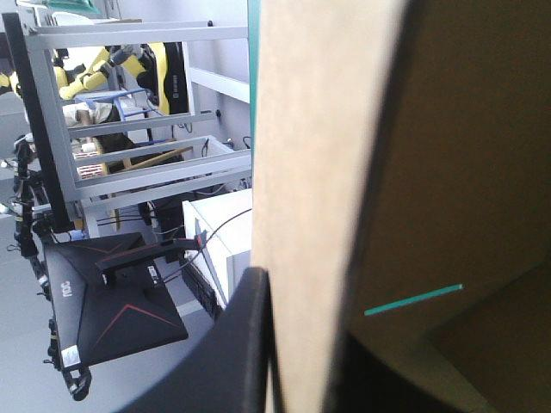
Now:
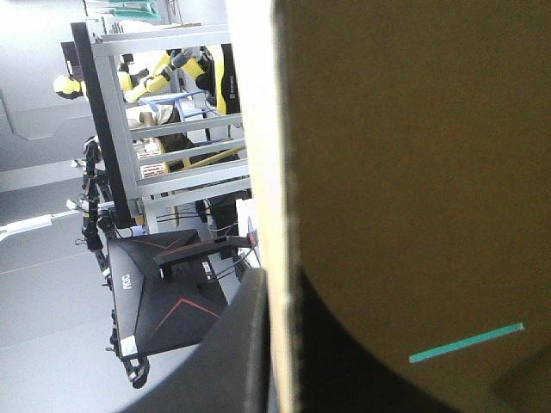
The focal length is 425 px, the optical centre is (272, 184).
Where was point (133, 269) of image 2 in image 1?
[73, 276]
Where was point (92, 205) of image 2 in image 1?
[26, 208]
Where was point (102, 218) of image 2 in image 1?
[36, 222]
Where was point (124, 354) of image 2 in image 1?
[66, 364]
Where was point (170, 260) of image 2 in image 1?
[114, 265]
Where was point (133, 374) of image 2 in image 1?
[74, 386]
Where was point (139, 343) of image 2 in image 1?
[83, 353]
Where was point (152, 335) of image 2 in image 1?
[96, 343]
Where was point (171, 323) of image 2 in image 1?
[116, 329]
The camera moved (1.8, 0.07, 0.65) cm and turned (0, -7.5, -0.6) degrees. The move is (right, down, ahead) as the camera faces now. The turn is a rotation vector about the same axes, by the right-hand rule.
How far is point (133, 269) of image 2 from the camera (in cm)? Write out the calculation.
Same point in image 1: (73, 276)
Lens distortion: small
With the camera's turn undone = (73, 276) rotated by (0, 7.5, 0.6) degrees = (136, 270)
Shift in x = 136 - 133 = 3 px, too small to triangulate
Depth by eye: about 203.5 cm
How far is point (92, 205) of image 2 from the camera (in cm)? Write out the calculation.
Same point in image 1: (26, 208)
Lens distortion: small
With the camera's turn undone = (26, 208) rotated by (0, 7.5, 0.6) degrees = (95, 204)
Shift in x = 95 - 92 = 3 px, too small to triangulate
Depth by eye: about 250.0 cm
